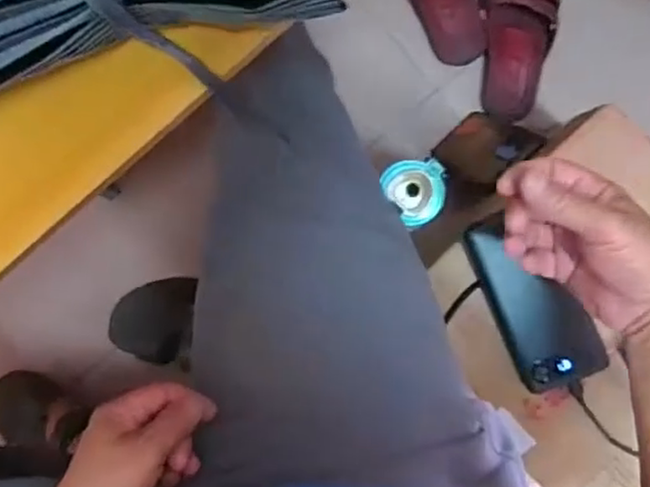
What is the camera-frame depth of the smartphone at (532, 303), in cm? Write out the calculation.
Edges: (499, 217), (576, 384)
Actual span parallel to the image plane ~ 15.9 cm
Apparent span = sqrt((576 - 499)**2 + (384 - 217)**2) = 184 px
Focal length ~ 670 px
Depth = focal length * actual span / apparent span = 670 * 15.9 / 184 = 57.9 cm
